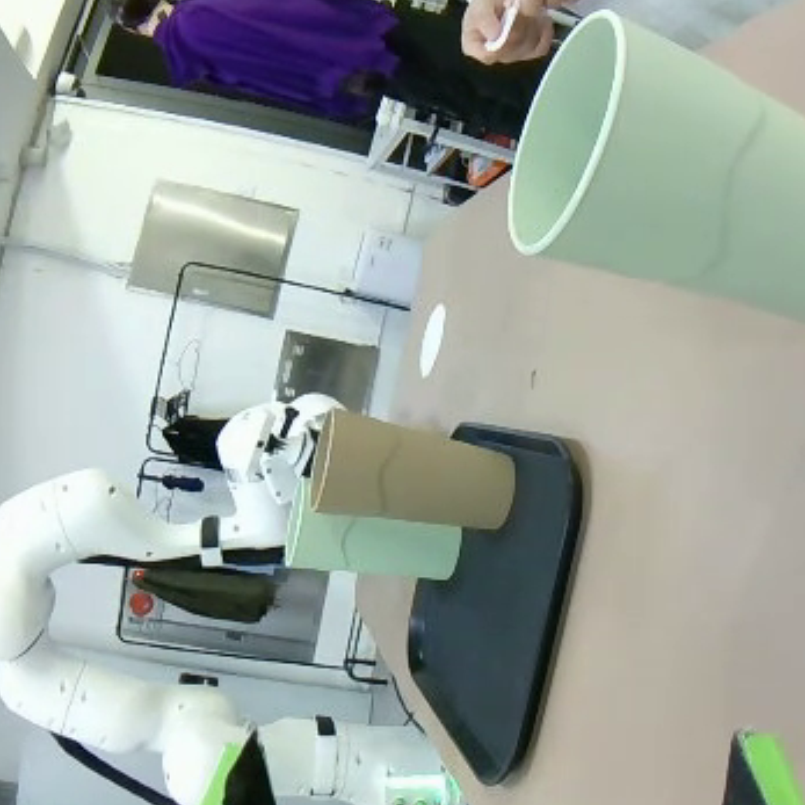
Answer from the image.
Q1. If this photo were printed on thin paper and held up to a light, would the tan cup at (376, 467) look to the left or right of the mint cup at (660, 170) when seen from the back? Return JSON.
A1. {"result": "right"}

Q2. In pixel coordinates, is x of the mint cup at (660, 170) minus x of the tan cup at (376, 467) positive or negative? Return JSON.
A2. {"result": "positive"}

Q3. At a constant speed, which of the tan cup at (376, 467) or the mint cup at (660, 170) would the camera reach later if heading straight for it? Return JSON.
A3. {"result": "the tan cup"}

